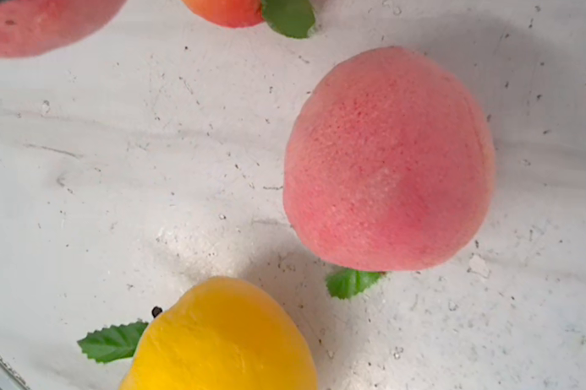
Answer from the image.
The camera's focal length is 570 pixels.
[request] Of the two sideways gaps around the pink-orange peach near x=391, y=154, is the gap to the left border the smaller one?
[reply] No
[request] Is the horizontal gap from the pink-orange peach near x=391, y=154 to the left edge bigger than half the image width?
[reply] Yes
